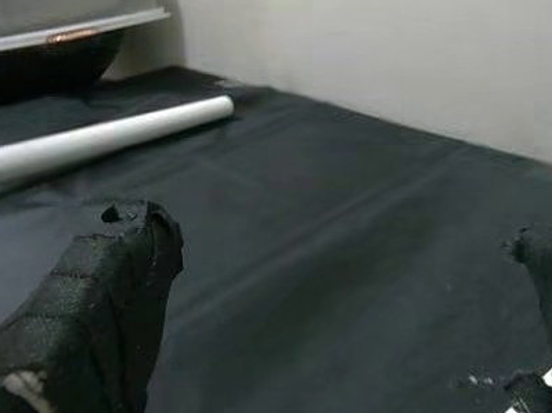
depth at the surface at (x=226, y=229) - 0.482 m
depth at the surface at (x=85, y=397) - 0.069 m
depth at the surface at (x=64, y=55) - 0.828 m
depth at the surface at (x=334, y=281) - 0.406 m
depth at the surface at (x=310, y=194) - 0.528 m
